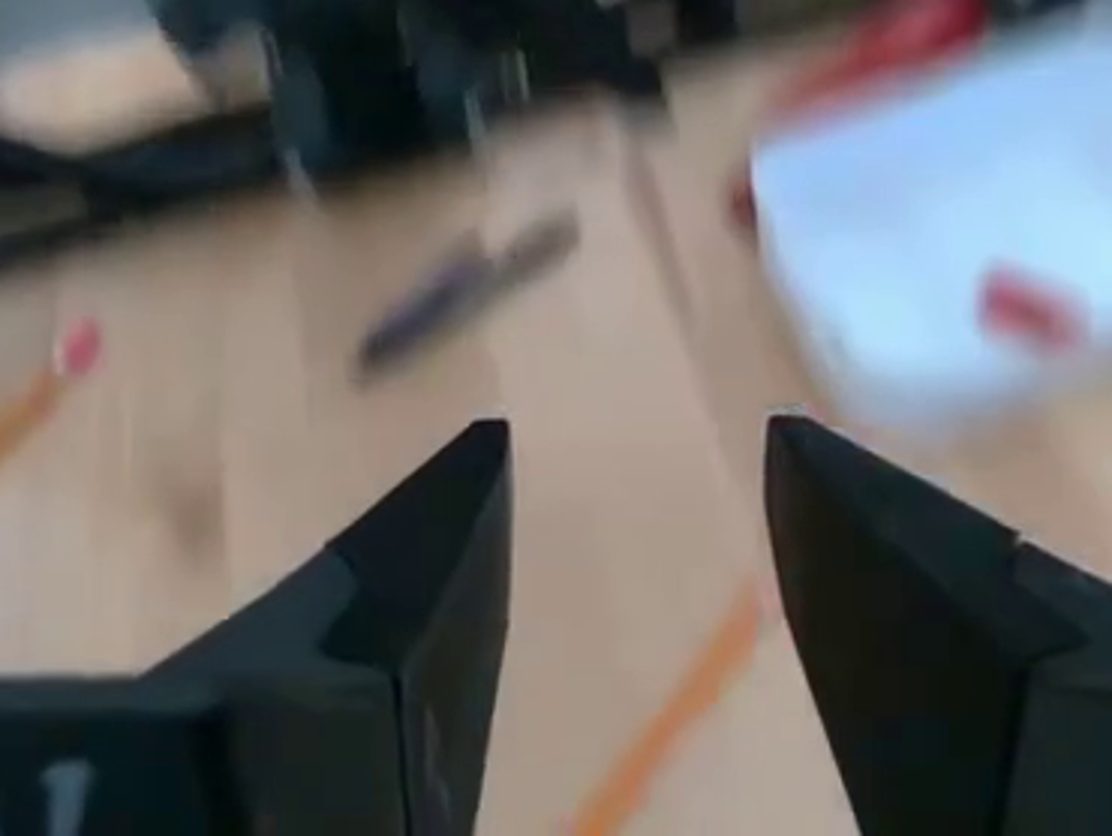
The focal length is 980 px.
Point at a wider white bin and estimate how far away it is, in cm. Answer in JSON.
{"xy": [1056, 163], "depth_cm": 51.3}
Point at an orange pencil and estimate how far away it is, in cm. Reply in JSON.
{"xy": [19, 416], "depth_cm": 52.3}
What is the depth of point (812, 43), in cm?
59.6
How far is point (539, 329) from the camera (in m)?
0.51
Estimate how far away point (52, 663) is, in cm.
44.3
